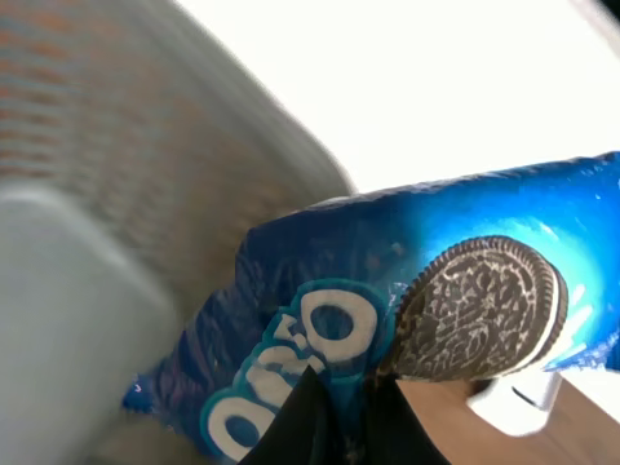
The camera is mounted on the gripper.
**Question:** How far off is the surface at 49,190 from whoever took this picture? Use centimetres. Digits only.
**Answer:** 41

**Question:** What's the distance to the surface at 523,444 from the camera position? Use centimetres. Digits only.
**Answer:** 59

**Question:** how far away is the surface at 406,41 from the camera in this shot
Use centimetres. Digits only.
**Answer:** 45

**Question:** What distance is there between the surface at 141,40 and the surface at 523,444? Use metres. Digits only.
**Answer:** 0.69

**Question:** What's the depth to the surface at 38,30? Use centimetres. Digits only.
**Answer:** 29

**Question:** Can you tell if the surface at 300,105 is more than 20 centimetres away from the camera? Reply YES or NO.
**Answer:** YES

